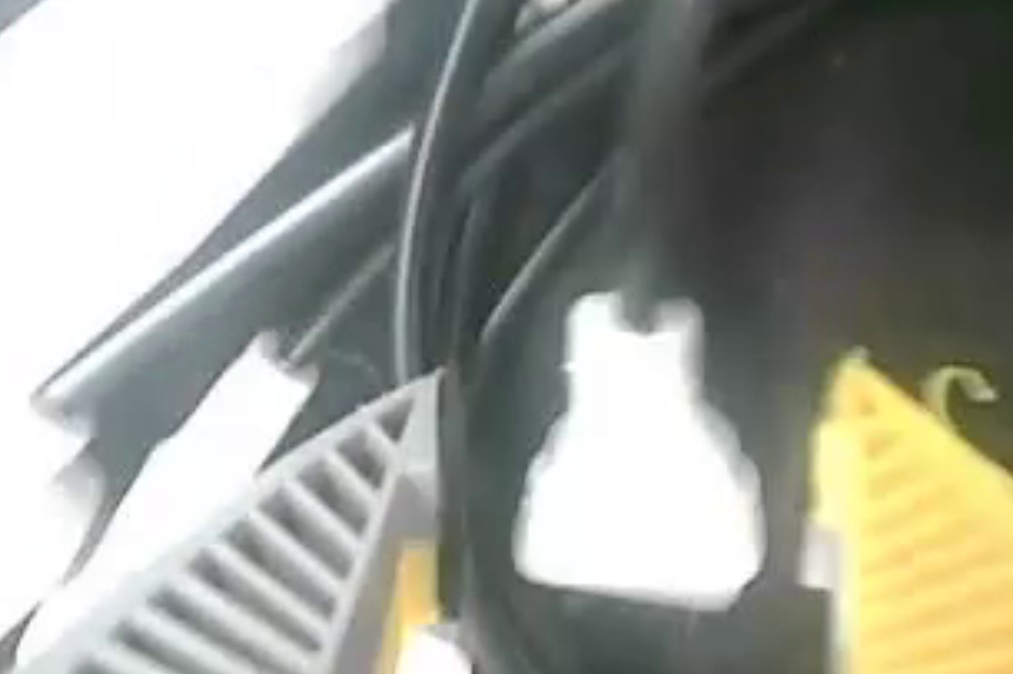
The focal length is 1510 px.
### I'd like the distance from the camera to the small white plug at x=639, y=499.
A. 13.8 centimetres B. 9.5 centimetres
A. 13.8 centimetres

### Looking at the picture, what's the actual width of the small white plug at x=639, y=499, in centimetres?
2.0 centimetres.

